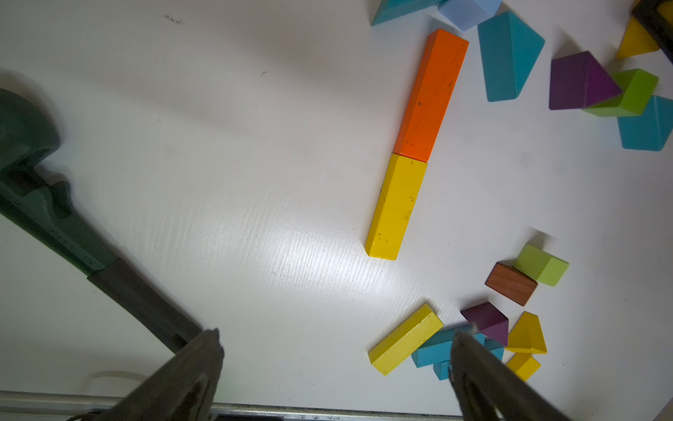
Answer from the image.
[request] Quick one: gripper-relative move to the short blue block at (468, 16), all three components? Answer in a sentence.
[reply] The move that takes the tool tip to the short blue block at (468, 16), in its own frame, is 9.8 centimetres to the right, 12.9 centimetres up and 15.2 centimetres forward.
[request] How much do the fingers need to go left or right to get in line with the light-blue block at (510, 44)? Answer in a sentence.
[reply] The lateral move that lines the hand up with the light-blue block at (510, 44) is 12.9 centimetres to the right.
[request] The green cube at (541, 266) right of the gripper? (Y/N)
[reply] Y.
[request] In the wrist-mounted camera's picture, how far above or below the tool's aim does the light-blue block at (510, 44) appear? Answer in a sentence.
[reply] To line the gripper up with the light-blue block at (510, 44) in its own frame, it must move 11.2 centimetres up.
